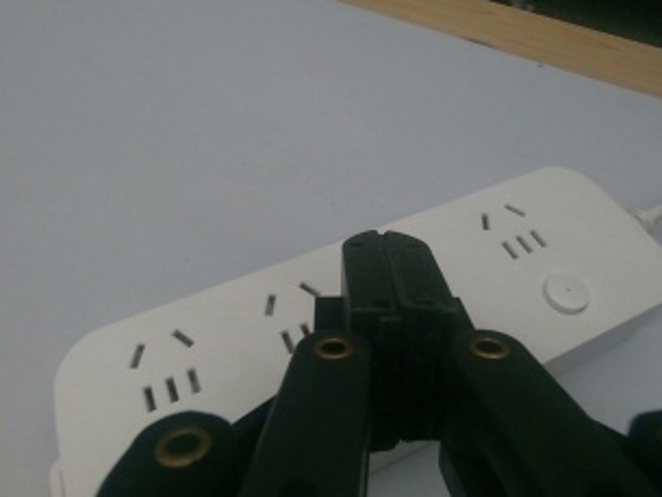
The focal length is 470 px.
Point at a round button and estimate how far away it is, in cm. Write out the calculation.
Location: (565, 289)
Endpoints: (549, 277), (581, 309)
Span in pixels = sqrt((581 - 549)^2 + (309 - 277)^2) = 45 px
Actual span ≈ 1.4 cm
Distance from the camera = focal length * actual span / span in pixels = 470 * 1.4 / 45 = 14.6 cm
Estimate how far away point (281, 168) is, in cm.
22.8
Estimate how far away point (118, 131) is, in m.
0.242
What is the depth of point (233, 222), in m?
0.208
